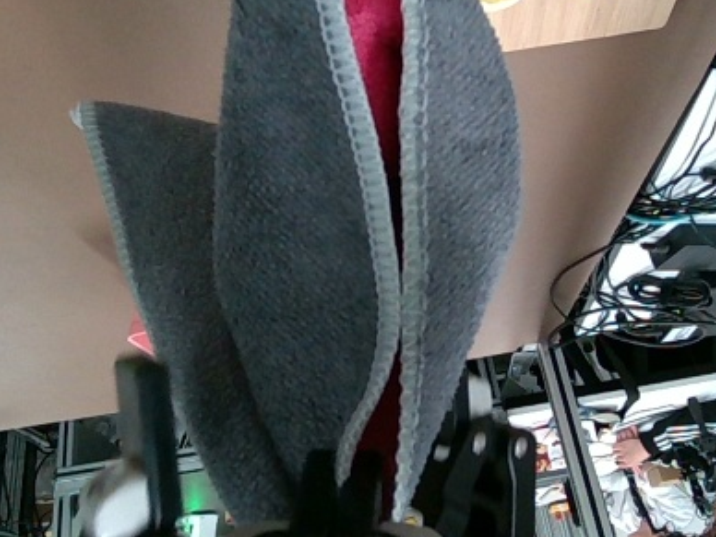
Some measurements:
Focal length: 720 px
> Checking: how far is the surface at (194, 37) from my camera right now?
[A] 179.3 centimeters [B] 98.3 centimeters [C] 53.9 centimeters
[C]
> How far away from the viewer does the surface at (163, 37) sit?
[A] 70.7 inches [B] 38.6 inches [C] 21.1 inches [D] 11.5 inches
[C]
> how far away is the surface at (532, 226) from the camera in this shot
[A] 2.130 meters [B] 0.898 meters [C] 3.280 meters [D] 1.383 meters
[B]
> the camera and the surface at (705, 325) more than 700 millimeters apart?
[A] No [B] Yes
[B]
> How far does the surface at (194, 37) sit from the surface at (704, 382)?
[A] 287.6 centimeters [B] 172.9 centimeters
[B]
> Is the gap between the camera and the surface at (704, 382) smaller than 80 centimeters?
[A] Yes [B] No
[B]
